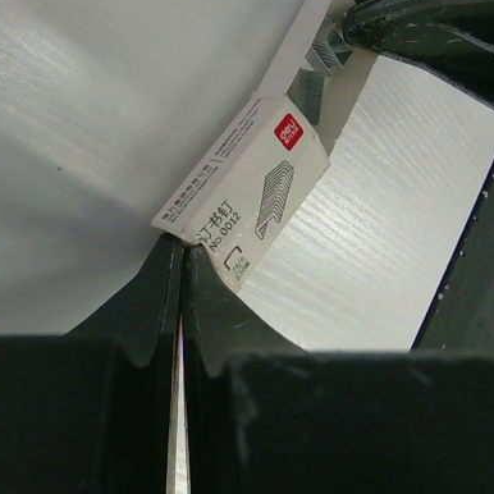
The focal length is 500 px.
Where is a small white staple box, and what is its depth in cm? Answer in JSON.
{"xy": [231, 206], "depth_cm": 14.0}
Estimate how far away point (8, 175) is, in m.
0.123
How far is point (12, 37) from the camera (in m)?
0.119
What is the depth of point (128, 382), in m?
0.043
